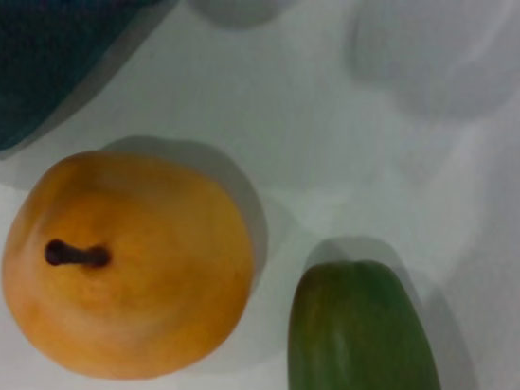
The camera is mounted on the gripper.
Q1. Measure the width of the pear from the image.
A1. Roughly 3 inches

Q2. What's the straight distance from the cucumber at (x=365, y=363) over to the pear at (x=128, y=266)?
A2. Roughly 3 inches

